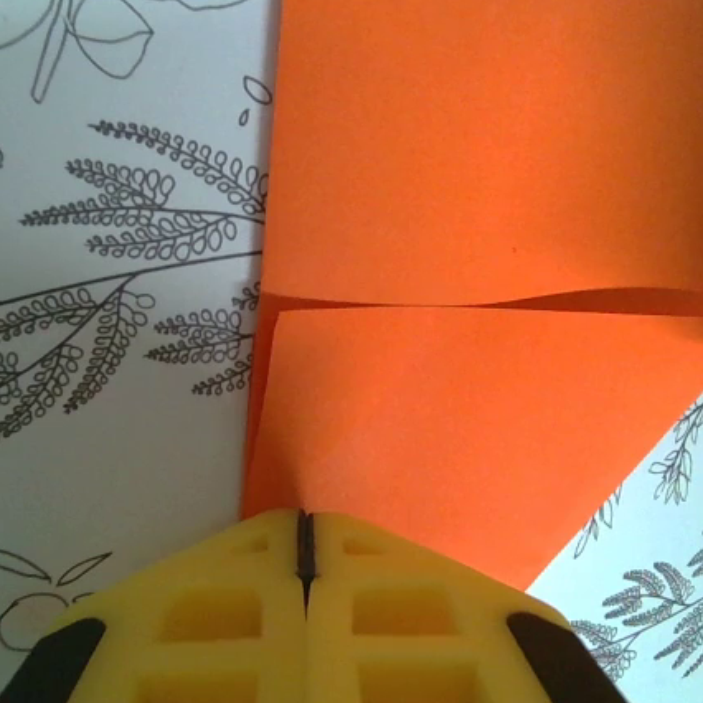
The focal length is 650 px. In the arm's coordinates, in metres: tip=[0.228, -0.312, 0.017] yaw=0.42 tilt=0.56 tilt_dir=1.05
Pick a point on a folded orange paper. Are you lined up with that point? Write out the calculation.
Folded orange paper: pixel (504, 160)
Going straight down, the gripper lands at: (301, 541)
Gap right in the image ≈ 0.035 m
Gap up in the image ≈ 0.056 m
Image right, in the arm's axes = (cos(yaw), sin(yaw)) = (cos(0.42), sin(0.42)) = (0.913, 0.408)
Image up, in the arm's axes = (-sin(yaw), cos(yaw)) = (-0.408, 0.913)
Move = gap right × image right + gap up × image up = 0.035 × (0.913, 0.408) + 0.056 × (-0.408, 0.913) = (0.009, 0.065) m
Target = tip + move = (0.228, -0.312) + (0.009, 0.065) = (0.237, -0.247) m
Length of the move = √(0.009² + 0.065²) = 0.066 m
Lined up (within 0.02 m)? 0.066 ≥ 0.02, so no
